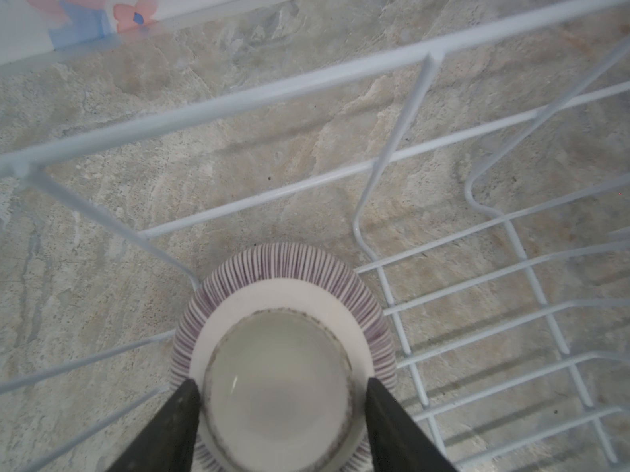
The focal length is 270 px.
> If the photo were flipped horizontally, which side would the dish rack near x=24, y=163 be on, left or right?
right
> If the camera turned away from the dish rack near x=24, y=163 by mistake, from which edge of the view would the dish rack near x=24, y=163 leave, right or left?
left
